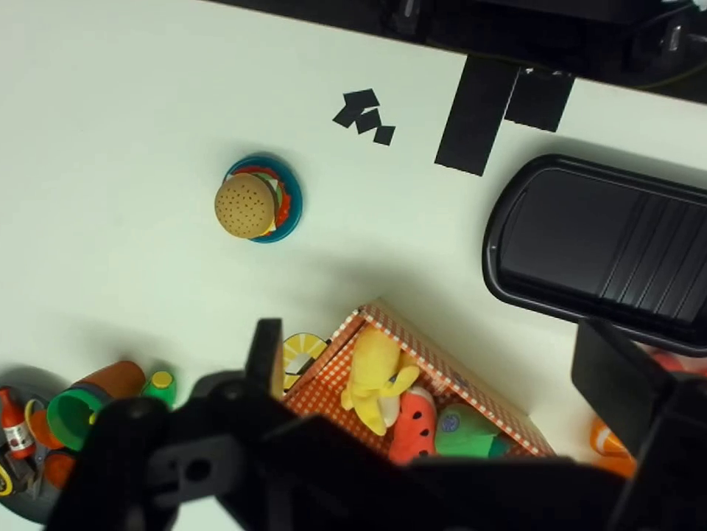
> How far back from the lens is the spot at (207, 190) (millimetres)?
Maybe 634 millimeters.
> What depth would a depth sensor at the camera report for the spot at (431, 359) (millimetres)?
The camera is 548 millimeters from the spot at (431, 359).
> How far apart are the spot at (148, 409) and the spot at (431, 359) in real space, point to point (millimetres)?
Best guess: 464 millimeters.
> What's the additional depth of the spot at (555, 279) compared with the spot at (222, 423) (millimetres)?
Looks like 467 millimeters.
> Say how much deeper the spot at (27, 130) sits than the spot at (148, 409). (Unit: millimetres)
By about 557 millimeters.
